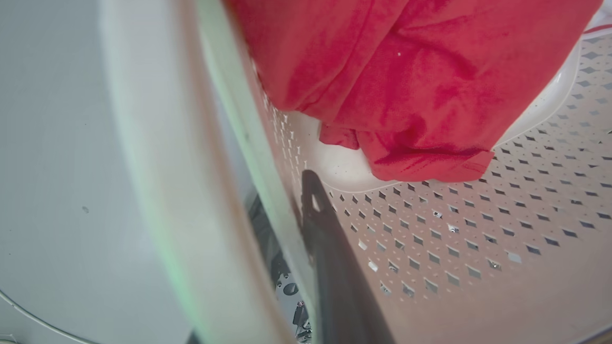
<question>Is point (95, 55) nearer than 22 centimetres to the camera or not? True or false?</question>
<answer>False.</answer>
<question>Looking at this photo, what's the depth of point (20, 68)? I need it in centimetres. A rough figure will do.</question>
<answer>36 centimetres or so.</answer>
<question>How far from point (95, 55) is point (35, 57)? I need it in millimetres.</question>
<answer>The distance is about 92 millimetres.</answer>
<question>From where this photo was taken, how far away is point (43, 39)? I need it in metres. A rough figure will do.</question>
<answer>Somewhere near 0.35 metres.</answer>
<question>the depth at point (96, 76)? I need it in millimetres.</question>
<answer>Around 377 millimetres.</answer>
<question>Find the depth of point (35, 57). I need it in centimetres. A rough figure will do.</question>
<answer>About 36 centimetres.</answer>
